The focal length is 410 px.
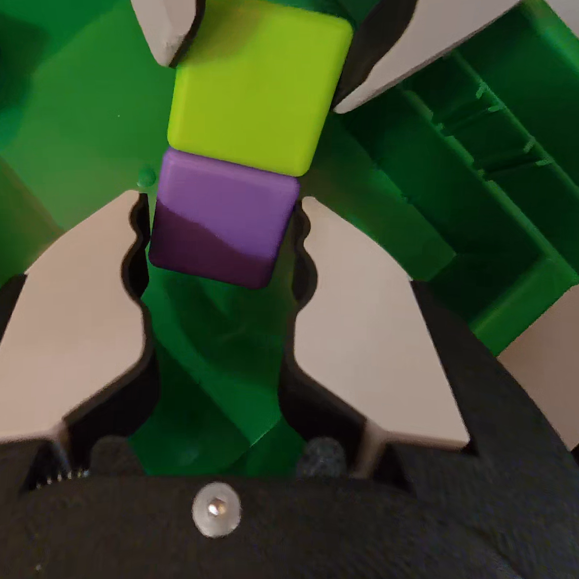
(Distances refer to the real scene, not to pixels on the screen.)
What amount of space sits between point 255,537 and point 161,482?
13 millimetres

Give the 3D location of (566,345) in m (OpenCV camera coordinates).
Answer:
(0.136, 0.025, 0.238)

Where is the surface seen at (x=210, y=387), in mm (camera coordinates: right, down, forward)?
(-40, 46, 203)

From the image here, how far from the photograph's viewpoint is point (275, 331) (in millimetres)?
207

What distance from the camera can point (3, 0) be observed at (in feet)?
0.53

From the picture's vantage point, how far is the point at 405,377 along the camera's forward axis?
0.08 meters

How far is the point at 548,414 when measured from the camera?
23.9 centimetres

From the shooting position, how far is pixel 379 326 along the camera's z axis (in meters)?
0.09

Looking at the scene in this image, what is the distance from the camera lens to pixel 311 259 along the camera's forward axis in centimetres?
10.0

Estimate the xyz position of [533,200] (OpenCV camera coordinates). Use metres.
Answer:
(0.085, -0.034, 0.160)

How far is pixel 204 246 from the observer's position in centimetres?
12.2

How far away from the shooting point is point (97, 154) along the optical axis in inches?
7.07

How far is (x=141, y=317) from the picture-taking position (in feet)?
0.26
